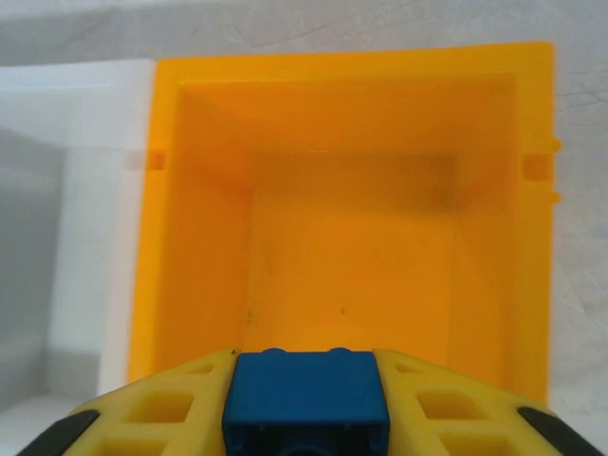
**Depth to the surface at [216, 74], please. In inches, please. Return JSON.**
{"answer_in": 5}

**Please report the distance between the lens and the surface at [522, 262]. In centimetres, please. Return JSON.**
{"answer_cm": 10}

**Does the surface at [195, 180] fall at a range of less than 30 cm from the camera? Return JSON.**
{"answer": true}

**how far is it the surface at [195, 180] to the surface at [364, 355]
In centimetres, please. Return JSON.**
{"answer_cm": 9}

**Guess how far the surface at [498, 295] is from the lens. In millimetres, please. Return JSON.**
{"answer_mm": 112}

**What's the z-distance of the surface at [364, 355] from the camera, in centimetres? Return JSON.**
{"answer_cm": 8}

